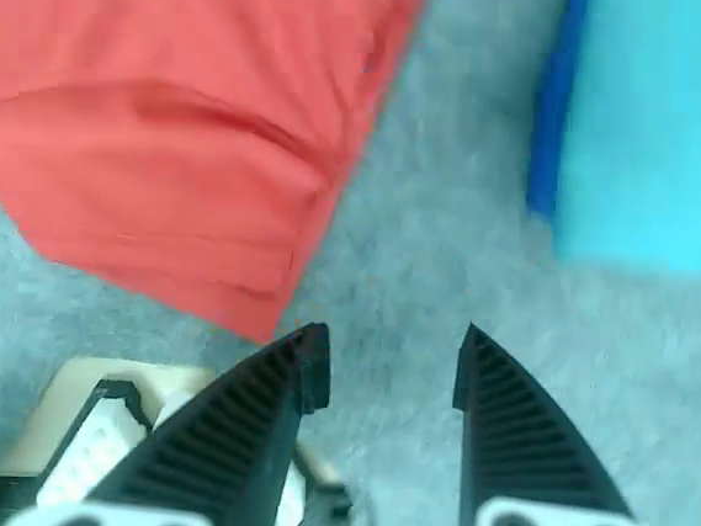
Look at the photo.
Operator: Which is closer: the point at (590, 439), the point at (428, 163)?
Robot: The point at (428, 163).
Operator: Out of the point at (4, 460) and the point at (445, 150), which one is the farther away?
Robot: The point at (4, 460) is deeper.
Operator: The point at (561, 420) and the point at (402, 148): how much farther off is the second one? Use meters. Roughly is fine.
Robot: Just about 0.12 metres.
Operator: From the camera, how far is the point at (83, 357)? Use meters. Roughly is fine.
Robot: Maybe 0.24 metres.
